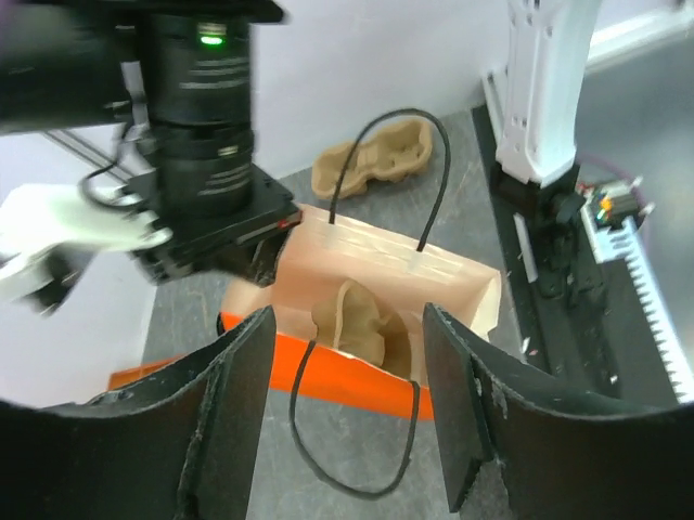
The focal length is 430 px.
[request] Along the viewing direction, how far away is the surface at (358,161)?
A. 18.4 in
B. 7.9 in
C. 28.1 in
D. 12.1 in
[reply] C
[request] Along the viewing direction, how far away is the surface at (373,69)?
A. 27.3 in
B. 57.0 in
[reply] A
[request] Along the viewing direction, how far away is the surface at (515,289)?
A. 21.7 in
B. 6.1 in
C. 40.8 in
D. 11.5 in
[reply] A
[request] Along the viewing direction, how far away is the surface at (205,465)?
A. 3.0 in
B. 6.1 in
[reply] A
